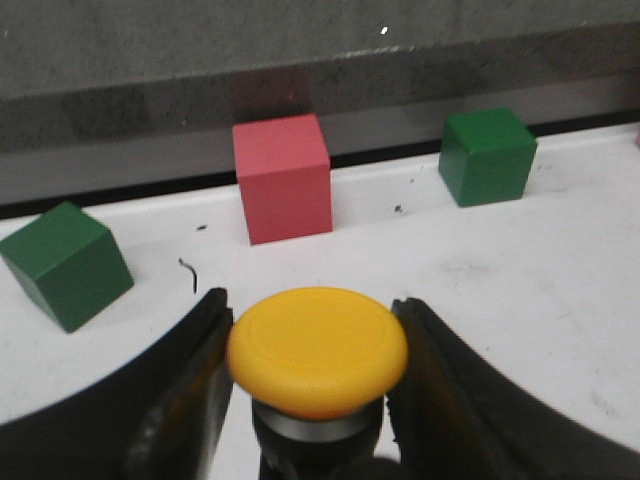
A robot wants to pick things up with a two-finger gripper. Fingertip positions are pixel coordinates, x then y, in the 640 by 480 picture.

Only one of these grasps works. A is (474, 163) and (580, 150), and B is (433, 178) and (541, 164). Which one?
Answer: B

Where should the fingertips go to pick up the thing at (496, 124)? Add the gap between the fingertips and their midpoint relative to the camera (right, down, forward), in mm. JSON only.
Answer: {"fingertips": [[431, 172], [535, 159]], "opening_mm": 79, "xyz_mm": [121, -39, 365]}

